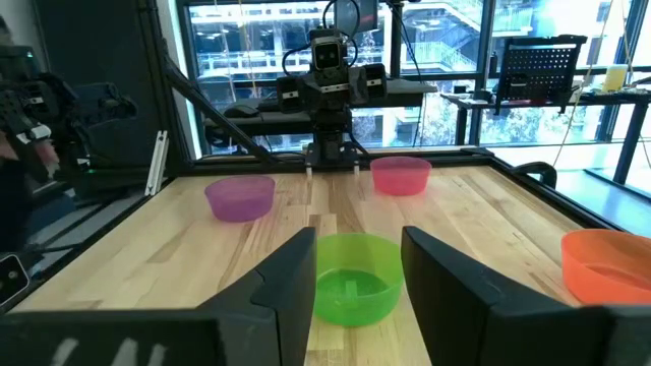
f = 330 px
How far must the end effector move forward until its tips are level with the green bowl at [352, 275]? Answer in m. Digits only. 0.232
In the hand cam, gripper up or down to aim squarely at the green bowl at [352, 275]? down
